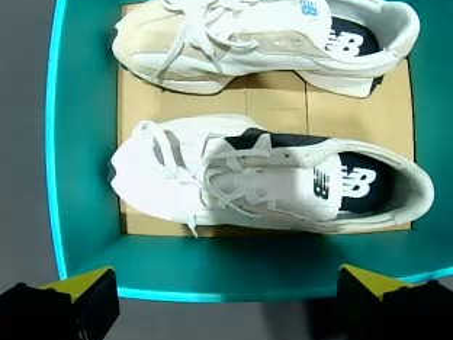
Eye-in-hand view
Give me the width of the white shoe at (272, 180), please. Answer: 8.1 centimeters
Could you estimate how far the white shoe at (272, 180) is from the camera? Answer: 23.4 centimeters
